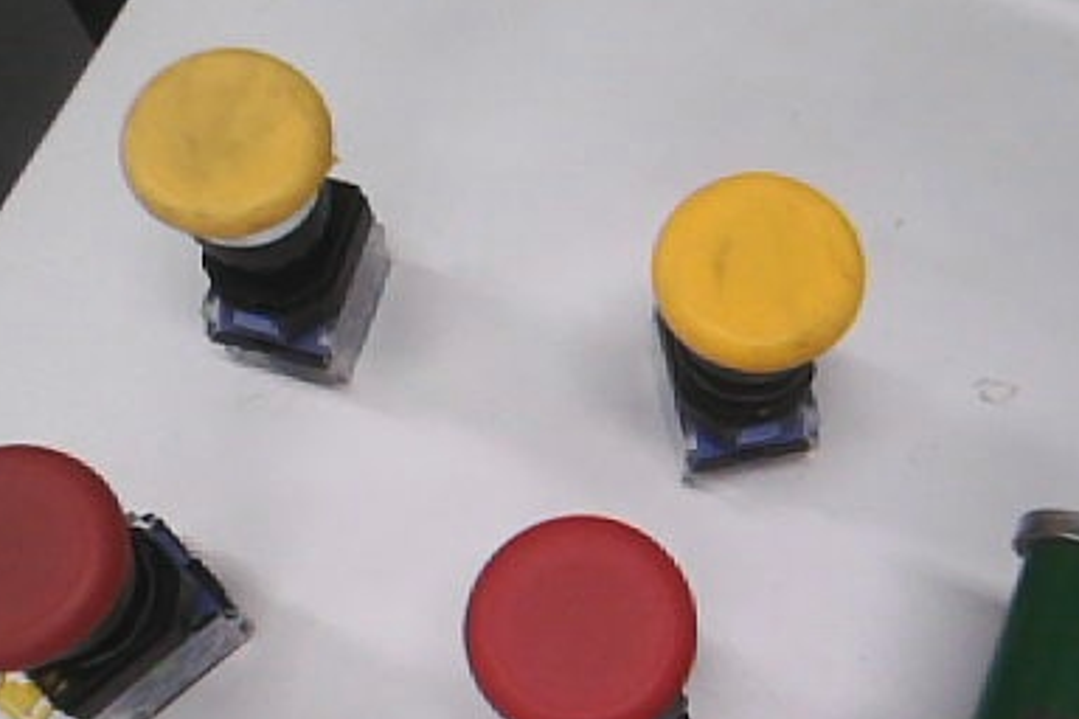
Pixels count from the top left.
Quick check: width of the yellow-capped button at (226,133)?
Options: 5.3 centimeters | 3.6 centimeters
3.6 centimeters
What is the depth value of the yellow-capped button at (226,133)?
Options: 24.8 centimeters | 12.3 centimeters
24.8 centimeters
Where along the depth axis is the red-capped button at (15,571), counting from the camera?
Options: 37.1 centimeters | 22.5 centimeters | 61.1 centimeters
22.5 centimeters
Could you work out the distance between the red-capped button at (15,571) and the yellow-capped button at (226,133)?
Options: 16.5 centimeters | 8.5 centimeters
8.5 centimeters
